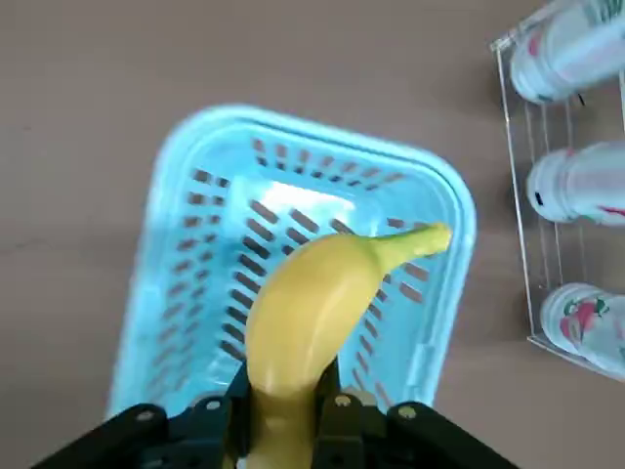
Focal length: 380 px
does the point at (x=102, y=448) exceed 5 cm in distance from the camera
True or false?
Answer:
True
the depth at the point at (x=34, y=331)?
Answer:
That's 37.0 cm.
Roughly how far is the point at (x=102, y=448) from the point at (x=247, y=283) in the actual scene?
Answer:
Best guess: 28.7 cm.
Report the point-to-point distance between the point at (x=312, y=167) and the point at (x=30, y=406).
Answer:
approx 36.8 cm
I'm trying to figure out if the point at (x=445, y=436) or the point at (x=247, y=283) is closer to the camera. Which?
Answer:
That's the point at (x=445, y=436).
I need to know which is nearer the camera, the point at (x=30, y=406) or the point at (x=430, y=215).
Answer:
Going with the point at (x=430, y=215).
